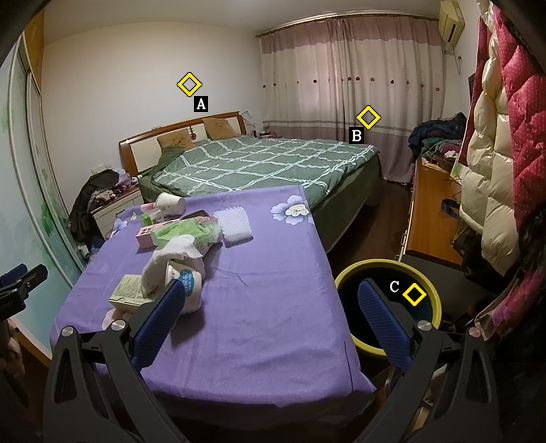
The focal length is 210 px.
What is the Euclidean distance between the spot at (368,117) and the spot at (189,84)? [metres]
2.53 m
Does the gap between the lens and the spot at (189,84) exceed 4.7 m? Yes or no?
no
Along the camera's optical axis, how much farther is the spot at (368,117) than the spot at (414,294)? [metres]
2.09 m
